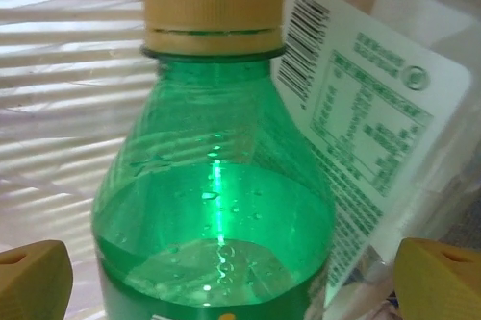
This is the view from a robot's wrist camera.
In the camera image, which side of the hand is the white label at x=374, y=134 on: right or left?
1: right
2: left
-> 1
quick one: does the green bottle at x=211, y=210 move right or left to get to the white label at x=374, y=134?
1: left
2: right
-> 2
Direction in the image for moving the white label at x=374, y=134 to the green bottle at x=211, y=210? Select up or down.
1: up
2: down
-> 2
